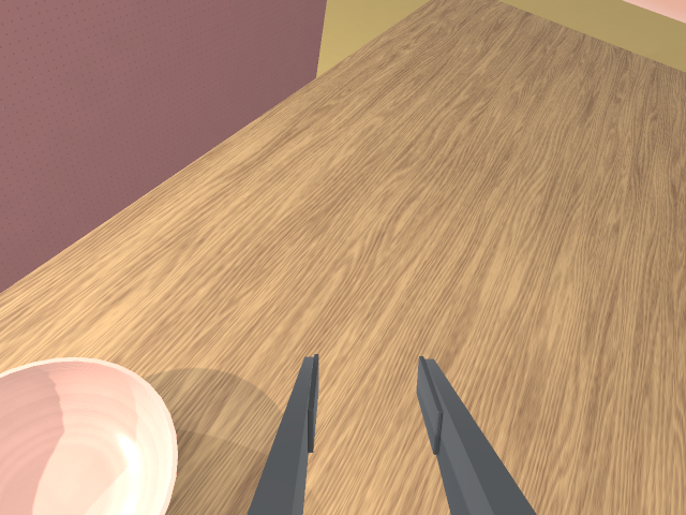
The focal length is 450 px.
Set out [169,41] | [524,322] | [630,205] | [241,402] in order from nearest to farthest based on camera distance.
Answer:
[241,402] → [524,322] → [630,205] → [169,41]

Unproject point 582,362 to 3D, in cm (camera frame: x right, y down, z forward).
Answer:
(23.0, 10.0, 43.3)

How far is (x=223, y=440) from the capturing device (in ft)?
1.085

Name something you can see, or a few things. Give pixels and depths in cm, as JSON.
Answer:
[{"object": "bowl", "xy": [84, 441], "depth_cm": 31.0}]

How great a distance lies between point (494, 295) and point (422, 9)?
2.440 ft

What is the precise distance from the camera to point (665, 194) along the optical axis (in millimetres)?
651

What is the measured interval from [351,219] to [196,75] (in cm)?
66.5

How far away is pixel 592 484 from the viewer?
358 millimetres

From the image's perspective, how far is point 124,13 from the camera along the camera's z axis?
2.446 ft

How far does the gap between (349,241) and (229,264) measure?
0.128 m

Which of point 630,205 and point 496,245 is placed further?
point 630,205

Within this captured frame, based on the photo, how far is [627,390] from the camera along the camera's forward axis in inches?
16.60

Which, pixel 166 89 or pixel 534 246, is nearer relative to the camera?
pixel 534 246

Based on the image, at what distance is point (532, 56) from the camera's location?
89.3cm

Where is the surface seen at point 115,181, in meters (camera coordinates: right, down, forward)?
(-0.460, -0.153, 0.910)

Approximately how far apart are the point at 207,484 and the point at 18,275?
0.713 m

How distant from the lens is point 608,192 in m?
0.629

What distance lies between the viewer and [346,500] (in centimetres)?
31.9
